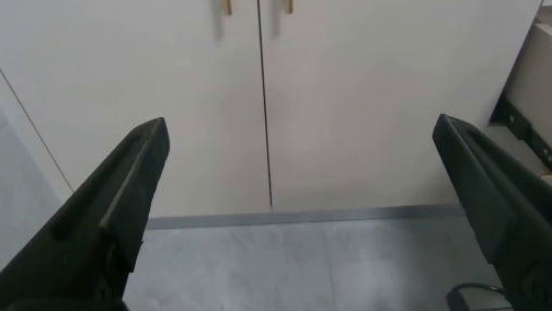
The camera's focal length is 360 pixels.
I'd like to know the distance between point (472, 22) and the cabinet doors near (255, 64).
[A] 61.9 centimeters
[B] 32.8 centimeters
B
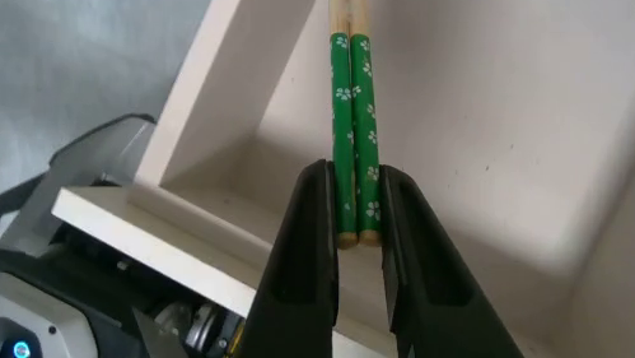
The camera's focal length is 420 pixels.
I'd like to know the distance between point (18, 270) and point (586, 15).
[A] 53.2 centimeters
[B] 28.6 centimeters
A
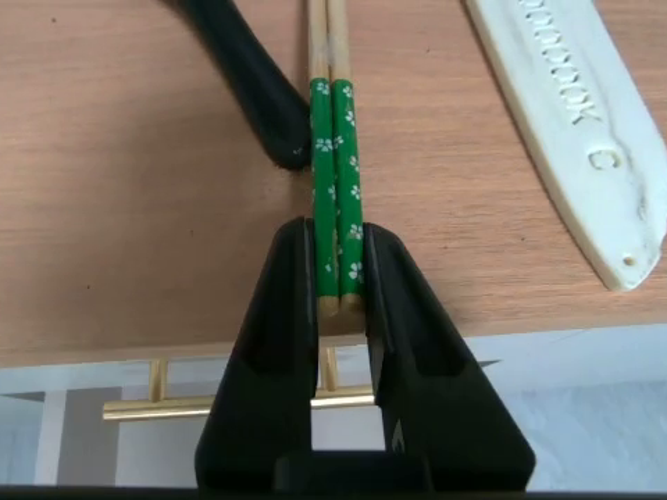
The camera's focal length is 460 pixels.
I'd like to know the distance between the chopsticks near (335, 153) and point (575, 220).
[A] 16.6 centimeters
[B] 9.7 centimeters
B
